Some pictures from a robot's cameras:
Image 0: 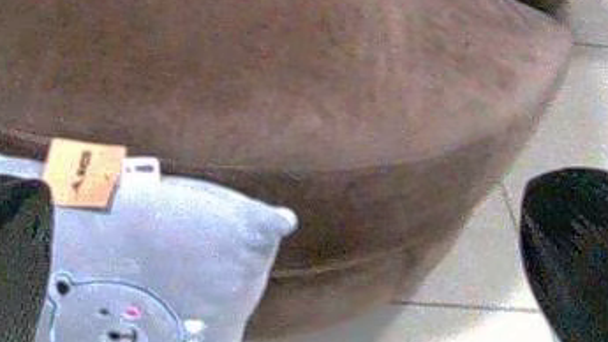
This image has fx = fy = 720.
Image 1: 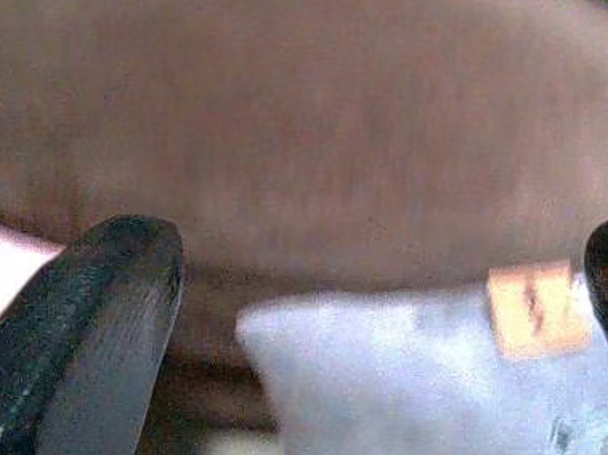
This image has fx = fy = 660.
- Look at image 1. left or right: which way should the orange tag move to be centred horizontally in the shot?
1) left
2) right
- 1
